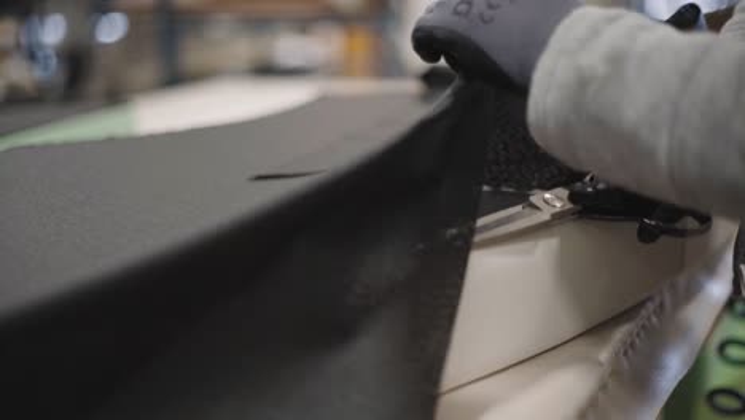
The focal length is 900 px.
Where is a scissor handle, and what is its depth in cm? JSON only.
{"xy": [672, 225], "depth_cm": 70.5}
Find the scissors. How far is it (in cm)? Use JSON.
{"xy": [591, 209], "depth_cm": 70.5}
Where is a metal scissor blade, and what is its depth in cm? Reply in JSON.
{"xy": [526, 215], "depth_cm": 69.2}
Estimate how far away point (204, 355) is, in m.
0.485
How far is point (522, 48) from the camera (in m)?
0.627
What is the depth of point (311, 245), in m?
0.520
